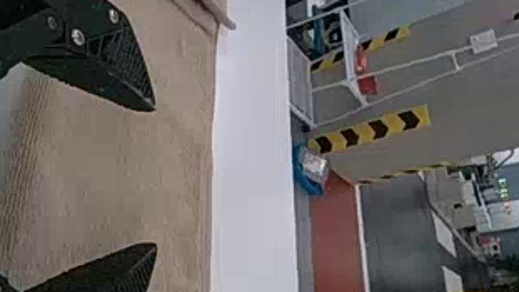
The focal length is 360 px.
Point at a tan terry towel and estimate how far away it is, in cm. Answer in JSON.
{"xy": [107, 189], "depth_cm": 24.6}
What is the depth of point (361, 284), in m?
2.790
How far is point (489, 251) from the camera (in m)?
13.112
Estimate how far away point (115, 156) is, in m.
0.257
